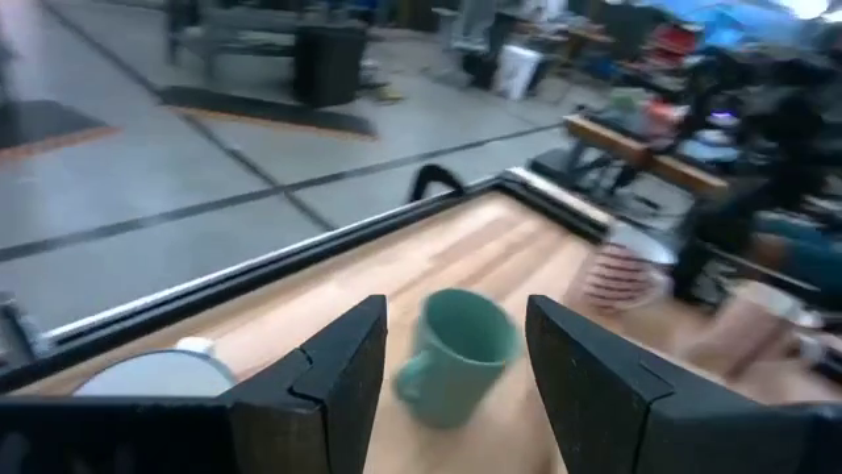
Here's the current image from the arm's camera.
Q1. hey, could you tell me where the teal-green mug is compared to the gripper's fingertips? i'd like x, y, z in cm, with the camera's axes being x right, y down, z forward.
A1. (3.0, 6.9, 29.6)

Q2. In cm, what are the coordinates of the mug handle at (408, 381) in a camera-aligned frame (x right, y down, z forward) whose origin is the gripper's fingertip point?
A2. (-2.2, 8.7, 21.2)

